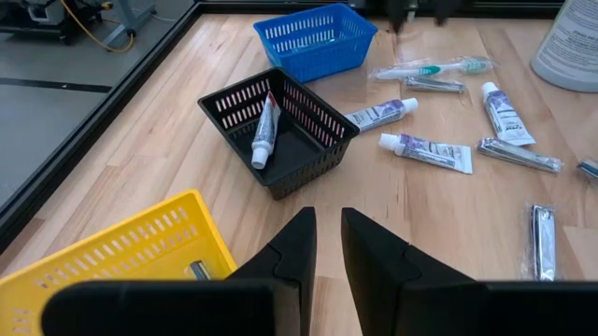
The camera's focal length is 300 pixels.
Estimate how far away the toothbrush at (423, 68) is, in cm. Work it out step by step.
Physical span ≈ 17.1 cm
Edge pixels: (379, 72), (492, 63)
Span in the image = √((492 − 379)² + (72 − 63)²) = 113 px
Distance from the camera = focal length × physical span / span in the image = 300 × 17.1 / 113 = 45.4 cm
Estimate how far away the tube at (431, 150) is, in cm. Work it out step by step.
Physical span ≈ 10.2 cm
Edge pixels: (380, 137), (471, 161)
Span in the image = √((471 − 380)² + (161 − 137)²) = 94 px
Distance from the camera = focal length × physical span / span in the image = 300 × 10.2 / 94 = 32.6 cm
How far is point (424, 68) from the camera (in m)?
0.433
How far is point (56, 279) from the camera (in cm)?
22.8
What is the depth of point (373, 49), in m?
0.495
